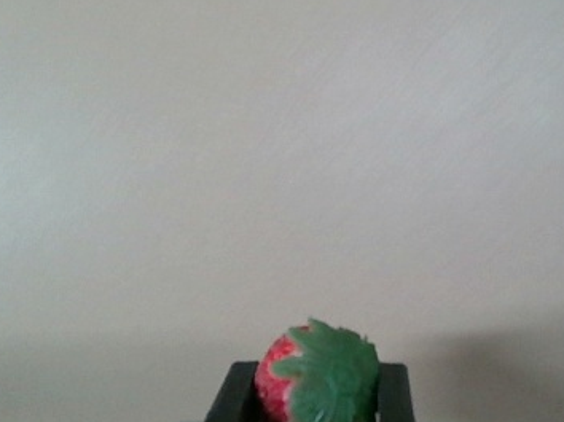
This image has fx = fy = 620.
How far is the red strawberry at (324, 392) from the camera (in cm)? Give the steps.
True size ~ 2.8 cm
Edges: (258, 388), (375, 396)
Size in the image = sqrt((375 - 258)**2 + (396 - 388)**2) = 117 px
Depth = focal length * true size / size in the image = 620 * 2.8 / 117 = 14.8 cm
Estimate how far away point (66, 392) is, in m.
0.298
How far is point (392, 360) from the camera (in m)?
0.237
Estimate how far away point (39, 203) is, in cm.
30.9
